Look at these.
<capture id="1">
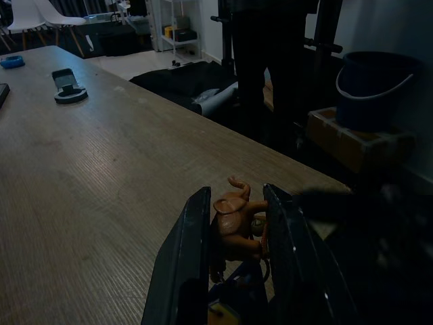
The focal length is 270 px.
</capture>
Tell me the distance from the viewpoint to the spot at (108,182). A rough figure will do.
35 centimetres.
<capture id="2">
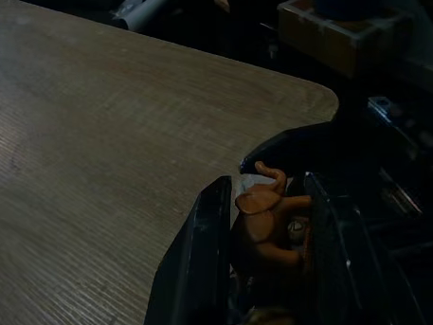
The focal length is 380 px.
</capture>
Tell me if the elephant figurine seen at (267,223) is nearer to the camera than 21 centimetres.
Yes.
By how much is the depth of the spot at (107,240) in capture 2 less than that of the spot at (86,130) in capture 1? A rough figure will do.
20 centimetres.
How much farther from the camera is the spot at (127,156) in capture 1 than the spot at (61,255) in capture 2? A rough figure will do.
14 centimetres.
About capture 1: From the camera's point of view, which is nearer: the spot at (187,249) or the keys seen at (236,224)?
The spot at (187,249).
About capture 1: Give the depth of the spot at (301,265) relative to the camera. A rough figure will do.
7 centimetres.
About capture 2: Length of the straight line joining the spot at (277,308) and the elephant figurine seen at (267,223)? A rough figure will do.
2 centimetres.
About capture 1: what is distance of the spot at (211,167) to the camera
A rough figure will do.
37 centimetres.
